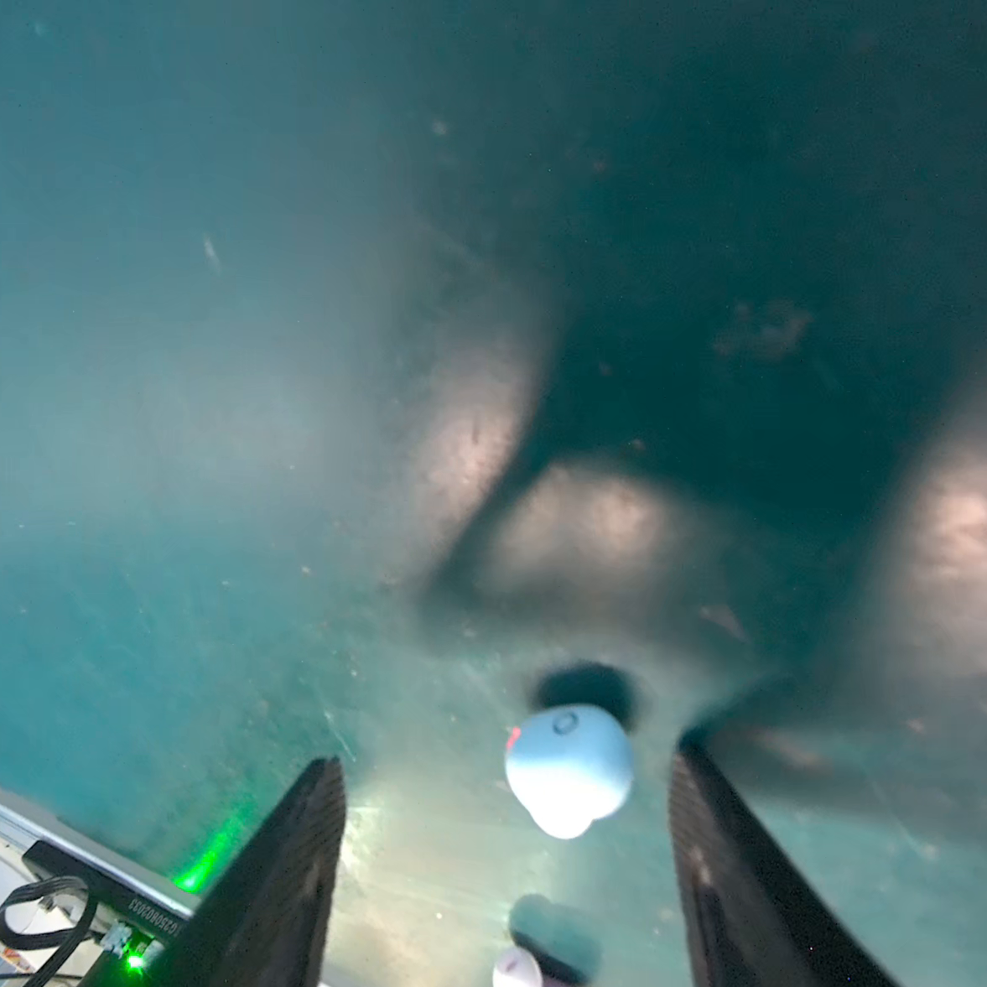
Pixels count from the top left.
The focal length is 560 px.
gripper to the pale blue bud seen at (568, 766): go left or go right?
Right
